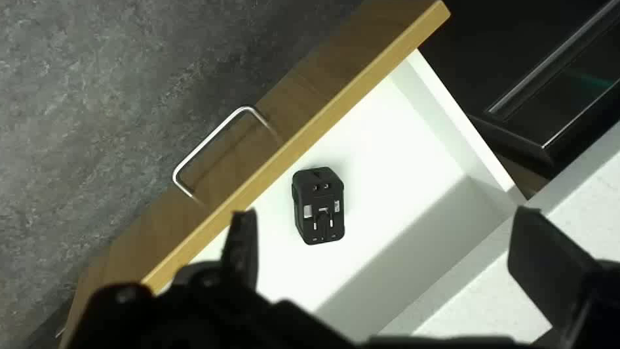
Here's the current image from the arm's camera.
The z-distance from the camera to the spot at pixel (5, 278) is 1217 mm.
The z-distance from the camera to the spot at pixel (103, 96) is 1130 mm.
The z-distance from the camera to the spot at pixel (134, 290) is 108 mm.
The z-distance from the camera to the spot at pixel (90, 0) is 1058 mm.
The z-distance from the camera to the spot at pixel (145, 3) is 1090 mm.
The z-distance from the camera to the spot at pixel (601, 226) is 544 mm.
